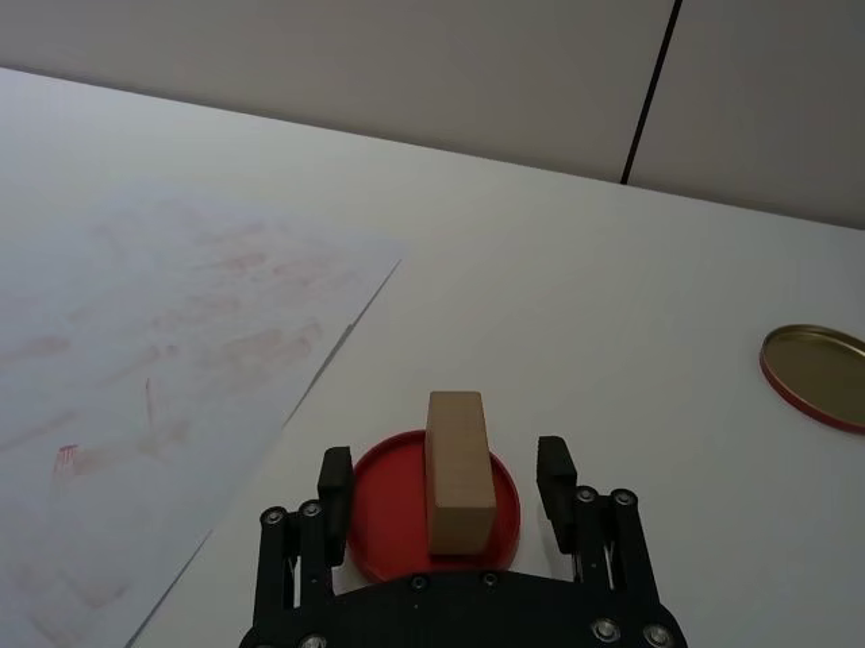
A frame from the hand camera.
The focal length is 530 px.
(1) With the gripper opened to 40 mm, will the tan wooden stamp fit between the fingers?
(A) Yes (B) No
Solution: A
(2) What's the overall length of the tan wooden stamp?
(A) 28 mm (B) 55 mm
Solution: B
(3) Length of the straight line joining the round gold lid at (814, 374) and the tan wooden stamp at (457, 466)?
(A) 346 mm (B) 111 mm (C) 196 mm (D) 63 mm
Solution: C
